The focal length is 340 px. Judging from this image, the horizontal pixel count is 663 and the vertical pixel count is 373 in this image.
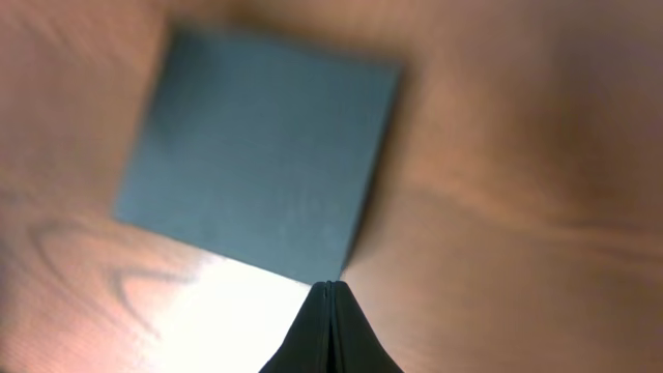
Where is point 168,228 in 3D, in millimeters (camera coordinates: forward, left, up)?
(273, 131, -35)

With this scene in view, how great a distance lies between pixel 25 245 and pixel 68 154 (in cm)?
11.4

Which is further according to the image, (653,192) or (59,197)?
(59,197)

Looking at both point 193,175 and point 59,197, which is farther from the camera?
point 59,197

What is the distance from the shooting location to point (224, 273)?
352mm

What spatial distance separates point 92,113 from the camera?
38.3 cm

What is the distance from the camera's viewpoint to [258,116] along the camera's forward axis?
10.74 inches

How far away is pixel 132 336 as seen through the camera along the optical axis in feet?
1.179

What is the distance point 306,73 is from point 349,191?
101 mm

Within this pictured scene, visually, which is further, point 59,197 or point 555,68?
point 59,197

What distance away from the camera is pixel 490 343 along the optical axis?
318 millimetres

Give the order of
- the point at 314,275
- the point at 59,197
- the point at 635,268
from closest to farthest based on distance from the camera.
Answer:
the point at 314,275
the point at 635,268
the point at 59,197

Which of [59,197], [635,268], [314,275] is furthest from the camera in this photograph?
[59,197]

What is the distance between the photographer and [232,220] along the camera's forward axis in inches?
10.59

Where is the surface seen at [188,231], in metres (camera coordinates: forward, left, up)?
(0.272, 0.114, -0.038)

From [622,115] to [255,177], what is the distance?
348 millimetres

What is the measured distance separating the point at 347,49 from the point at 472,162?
6.82 inches

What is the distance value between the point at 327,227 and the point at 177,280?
7.86 inches

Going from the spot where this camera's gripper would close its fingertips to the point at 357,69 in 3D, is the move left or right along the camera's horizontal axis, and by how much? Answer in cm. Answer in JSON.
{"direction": "right", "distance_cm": 2.3}

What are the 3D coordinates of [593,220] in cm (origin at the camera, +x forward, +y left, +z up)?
(31.5, -25.0, -3.3)

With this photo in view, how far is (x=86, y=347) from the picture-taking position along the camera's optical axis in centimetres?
36.5

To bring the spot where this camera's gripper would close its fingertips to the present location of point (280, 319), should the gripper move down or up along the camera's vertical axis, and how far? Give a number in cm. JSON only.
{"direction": "down", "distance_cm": 10.2}

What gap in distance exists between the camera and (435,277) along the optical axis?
328mm

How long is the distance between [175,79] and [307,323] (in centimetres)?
27.1

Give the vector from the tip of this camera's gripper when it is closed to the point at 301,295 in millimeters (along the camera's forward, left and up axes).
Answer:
(247, 27, -78)

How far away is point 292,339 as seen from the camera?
6.5 cm

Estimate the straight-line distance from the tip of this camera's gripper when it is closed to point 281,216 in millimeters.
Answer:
175
